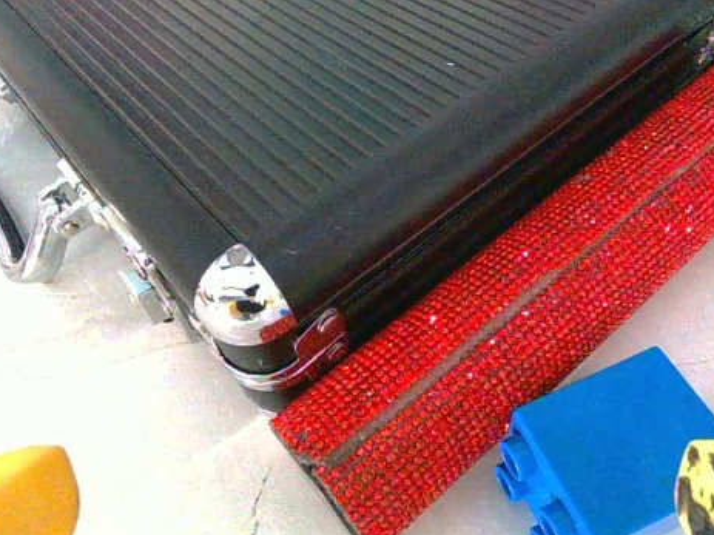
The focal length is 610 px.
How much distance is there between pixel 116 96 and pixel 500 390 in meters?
0.125

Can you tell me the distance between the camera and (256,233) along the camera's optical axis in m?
0.128

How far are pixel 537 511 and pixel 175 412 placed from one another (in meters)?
0.103

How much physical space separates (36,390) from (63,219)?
5.3cm

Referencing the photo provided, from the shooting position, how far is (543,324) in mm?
144

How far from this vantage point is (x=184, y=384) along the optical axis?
18.3 cm

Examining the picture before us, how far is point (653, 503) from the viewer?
122mm

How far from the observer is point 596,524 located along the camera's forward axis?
4.78 inches

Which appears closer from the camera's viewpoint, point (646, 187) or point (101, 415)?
point (646, 187)

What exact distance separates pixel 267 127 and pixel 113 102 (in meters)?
0.046

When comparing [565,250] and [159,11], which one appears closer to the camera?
[565,250]

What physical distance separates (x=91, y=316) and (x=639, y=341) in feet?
0.565

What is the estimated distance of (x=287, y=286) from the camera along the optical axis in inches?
4.96

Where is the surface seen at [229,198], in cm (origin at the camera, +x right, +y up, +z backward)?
(-2.9, 1.6, -13.6)

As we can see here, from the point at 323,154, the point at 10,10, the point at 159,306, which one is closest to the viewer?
the point at 323,154

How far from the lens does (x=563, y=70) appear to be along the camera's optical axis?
0.153 meters

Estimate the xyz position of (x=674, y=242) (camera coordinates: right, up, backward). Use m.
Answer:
(0.084, 0.007, -0.159)

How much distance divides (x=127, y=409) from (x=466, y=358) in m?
0.104

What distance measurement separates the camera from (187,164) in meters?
0.144

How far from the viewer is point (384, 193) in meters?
0.136

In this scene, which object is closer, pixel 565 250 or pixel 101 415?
pixel 565 250

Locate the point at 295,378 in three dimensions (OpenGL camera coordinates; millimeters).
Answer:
(-14, -26, -143)

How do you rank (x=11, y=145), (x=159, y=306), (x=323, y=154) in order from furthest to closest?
(x=11, y=145)
(x=159, y=306)
(x=323, y=154)
